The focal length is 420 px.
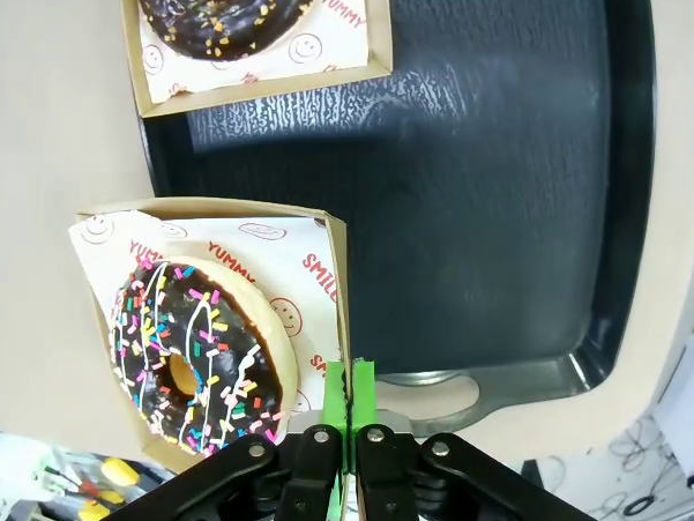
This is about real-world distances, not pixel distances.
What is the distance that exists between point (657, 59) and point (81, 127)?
372 millimetres

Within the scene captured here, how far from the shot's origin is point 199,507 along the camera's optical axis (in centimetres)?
7.7

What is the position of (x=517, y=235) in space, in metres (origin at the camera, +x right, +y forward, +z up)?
(0.103, 0.239, 0.016)

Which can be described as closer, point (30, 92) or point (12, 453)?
point (30, 92)

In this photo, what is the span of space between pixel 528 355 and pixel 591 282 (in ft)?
0.229

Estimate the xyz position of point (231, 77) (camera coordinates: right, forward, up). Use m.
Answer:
(-0.060, 0.200, 0.096)

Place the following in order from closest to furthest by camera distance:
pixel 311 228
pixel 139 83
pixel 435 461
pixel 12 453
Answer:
1. pixel 435 461
2. pixel 311 228
3. pixel 139 83
4. pixel 12 453

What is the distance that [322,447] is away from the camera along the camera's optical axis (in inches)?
3.76

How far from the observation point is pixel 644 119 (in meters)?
0.185

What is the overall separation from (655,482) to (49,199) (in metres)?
2.752

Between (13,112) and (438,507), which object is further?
(13,112)

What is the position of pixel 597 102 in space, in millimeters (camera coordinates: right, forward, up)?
(145, 202, 93)

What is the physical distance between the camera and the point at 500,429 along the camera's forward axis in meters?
0.311

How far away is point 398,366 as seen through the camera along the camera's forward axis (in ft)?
0.939

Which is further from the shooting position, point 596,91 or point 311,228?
point 596,91

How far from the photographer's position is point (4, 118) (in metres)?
0.225

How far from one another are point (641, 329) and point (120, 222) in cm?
34.9

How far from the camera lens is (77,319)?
0.288 metres

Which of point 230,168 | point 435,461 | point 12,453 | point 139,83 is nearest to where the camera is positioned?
point 435,461

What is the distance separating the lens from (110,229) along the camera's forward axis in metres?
0.155

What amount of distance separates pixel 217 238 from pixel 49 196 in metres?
0.203

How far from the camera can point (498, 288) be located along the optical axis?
0.839ft
